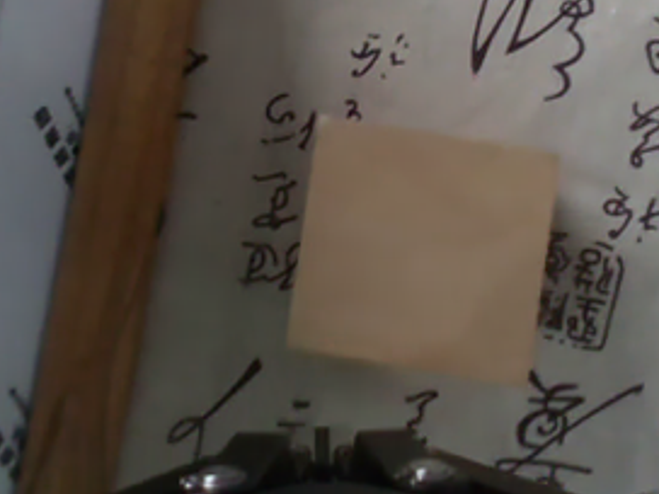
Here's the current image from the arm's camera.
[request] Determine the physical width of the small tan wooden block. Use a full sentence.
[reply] The width across the small tan wooden block works out to 6.3 centimetres.
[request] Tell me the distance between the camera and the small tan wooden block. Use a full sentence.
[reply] The camera sees the small tan wooden block at a depth of 28.1 centimetres.
